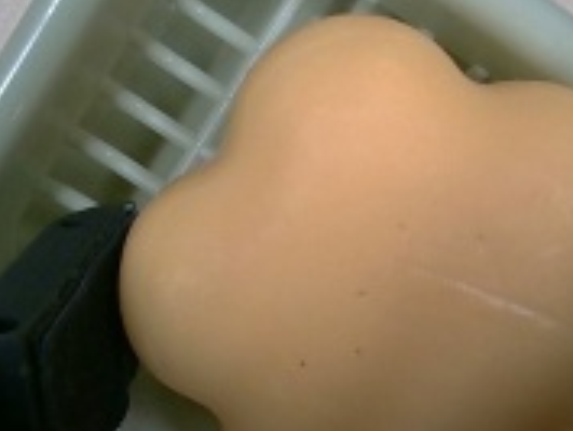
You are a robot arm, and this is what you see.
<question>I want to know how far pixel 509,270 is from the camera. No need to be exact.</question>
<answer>The camera is 8 cm from pixel 509,270.</answer>
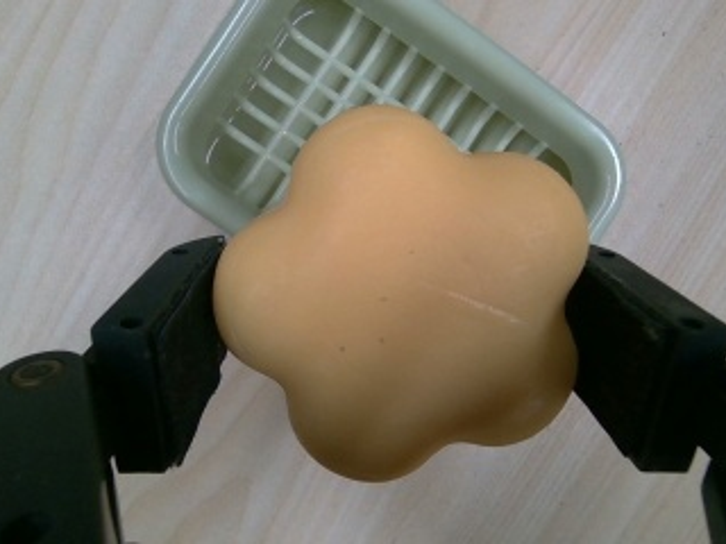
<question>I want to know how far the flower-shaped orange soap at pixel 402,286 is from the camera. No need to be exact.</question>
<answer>The camera is 8 cm from the flower-shaped orange soap at pixel 402,286.</answer>
